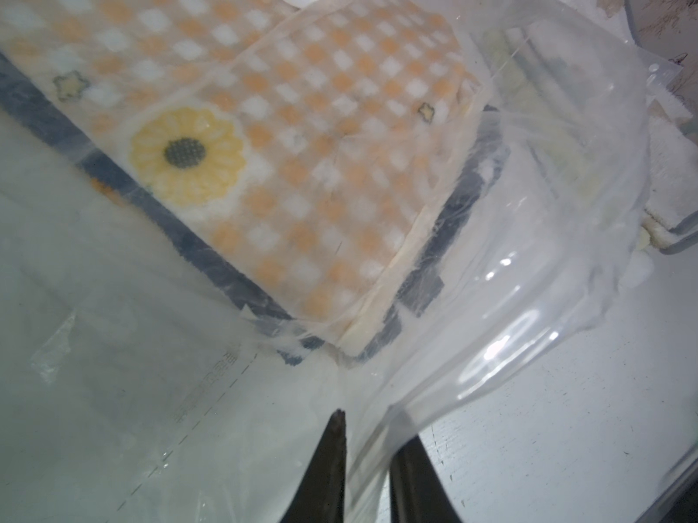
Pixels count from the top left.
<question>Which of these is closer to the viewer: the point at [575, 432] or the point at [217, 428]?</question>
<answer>point at [217, 428]</answer>
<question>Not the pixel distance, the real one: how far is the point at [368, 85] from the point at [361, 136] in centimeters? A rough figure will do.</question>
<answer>4</answer>
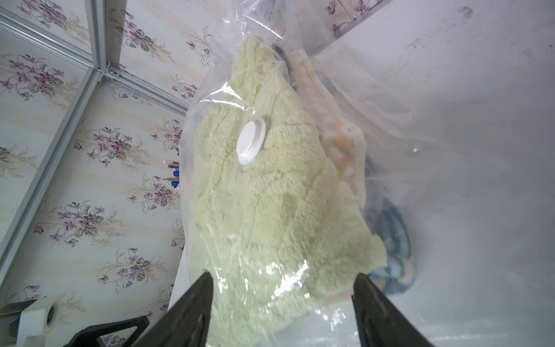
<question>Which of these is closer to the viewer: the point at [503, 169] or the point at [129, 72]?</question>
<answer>point at [503, 169]</answer>
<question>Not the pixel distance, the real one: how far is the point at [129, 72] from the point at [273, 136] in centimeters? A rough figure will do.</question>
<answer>72</answer>
